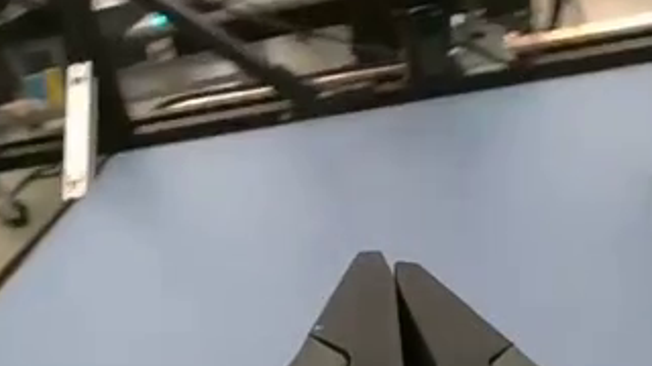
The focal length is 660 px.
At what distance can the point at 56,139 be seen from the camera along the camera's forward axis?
798 millimetres

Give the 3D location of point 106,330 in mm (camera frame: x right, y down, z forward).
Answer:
(-145, 98, 438)

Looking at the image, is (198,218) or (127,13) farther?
(127,13)

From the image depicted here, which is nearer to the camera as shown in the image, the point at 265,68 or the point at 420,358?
the point at 420,358

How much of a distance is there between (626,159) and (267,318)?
0.972 ft

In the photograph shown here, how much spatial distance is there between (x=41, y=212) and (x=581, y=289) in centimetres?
50.8

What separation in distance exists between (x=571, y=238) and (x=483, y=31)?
41.2 cm

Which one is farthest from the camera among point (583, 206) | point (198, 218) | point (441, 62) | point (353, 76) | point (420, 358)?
point (353, 76)

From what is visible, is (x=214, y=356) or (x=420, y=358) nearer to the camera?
(x=420, y=358)

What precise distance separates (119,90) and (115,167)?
3.45 inches

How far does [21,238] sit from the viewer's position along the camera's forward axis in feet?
1.992

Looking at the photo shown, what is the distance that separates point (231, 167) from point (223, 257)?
0.173 meters

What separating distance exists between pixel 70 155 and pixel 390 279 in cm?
64.8

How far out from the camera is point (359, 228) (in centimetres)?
49.1

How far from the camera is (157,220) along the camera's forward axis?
575mm

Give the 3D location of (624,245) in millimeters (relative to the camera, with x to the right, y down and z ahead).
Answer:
(184, 38, 406)

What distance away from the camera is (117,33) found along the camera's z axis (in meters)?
0.708

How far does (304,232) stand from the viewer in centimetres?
50.2

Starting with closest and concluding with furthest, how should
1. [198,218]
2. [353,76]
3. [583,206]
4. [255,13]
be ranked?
1. [583,206]
2. [198,218]
3. [353,76]
4. [255,13]

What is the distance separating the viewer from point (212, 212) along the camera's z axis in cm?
56.9

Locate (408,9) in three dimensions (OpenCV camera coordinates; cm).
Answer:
(8.4, -17.8, 67.4)

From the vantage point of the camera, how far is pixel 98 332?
0.440 meters

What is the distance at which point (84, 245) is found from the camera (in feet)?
1.849
